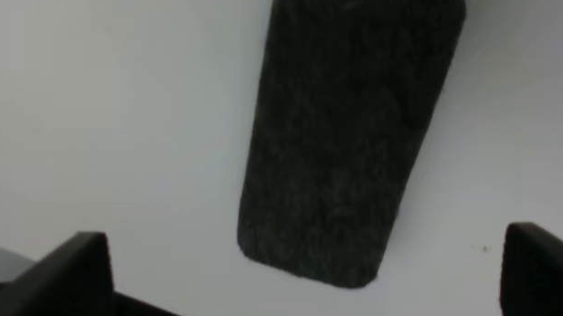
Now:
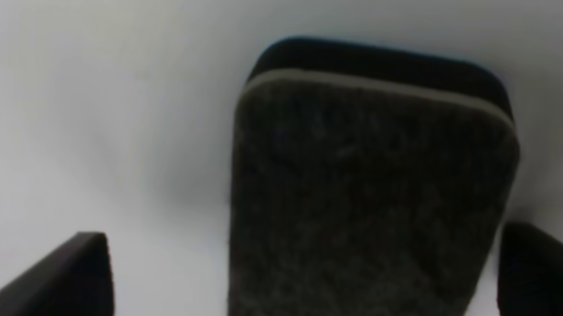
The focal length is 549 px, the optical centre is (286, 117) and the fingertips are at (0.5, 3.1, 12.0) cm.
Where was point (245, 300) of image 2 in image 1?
[265, 131]
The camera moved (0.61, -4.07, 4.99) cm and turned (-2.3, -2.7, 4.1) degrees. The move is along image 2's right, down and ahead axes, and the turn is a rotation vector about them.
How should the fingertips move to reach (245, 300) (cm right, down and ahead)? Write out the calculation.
Same point in image 1: (265, 131)
Lens distortion: small
Corrected for the turn = (265, 131) rotated by (2.3, 2.7, -4.1) degrees = (291, 110)
Shift in y = 110 - 300 = -190 px
Pixels from centre = 110 - 117 = -7 px
Depth = (focal length · move down - pixels from centre · move ahead) / shift = (549 · (-4.07) - (-7) · 4.99) / (-190) = (-2234.43 - (-34.93)) / (-190) = -2199.5 / (-190) = 11.6 cm
Right of the camera = (x - centre x) · depth / focal length = (245 - 286) · 11.6 / 549 = -0.9 cm
Down from the camera = (y - centre y) · depth / focal length = (300 - 117) · 11.6 / 549 = 3.9 cm
From the fingertips = (right, down, depth) - fingertips = (-0.9, 3.9, 11.6) - (0.5, 3.1, 12.0) = (-1.4, 0.8, -0.4) cm
Between the fingers? yes
